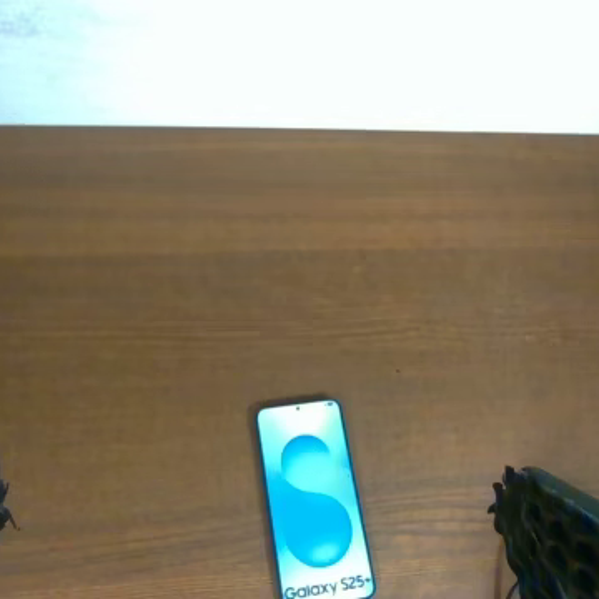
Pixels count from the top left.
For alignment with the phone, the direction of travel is right.
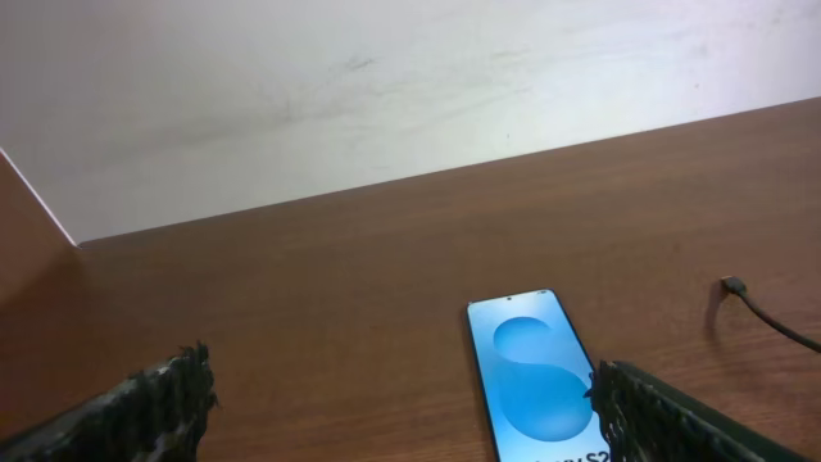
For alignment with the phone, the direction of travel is right.
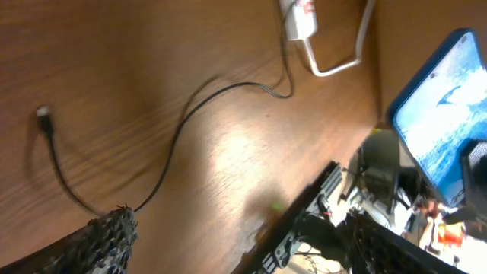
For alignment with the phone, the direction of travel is right.
